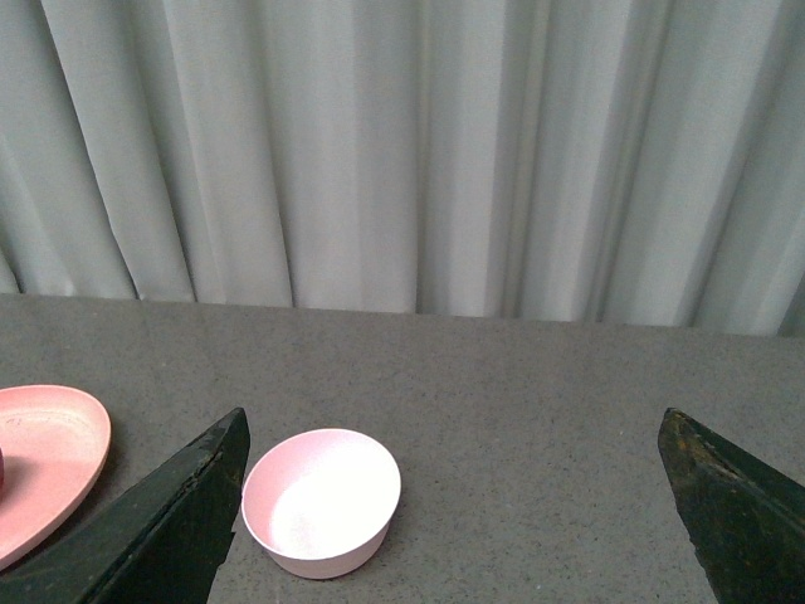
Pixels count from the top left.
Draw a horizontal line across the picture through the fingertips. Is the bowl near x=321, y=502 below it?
yes
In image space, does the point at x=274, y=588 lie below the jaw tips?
yes
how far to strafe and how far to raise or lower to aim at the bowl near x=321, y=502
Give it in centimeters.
left 7.9 centimeters; down 28.9 centimeters
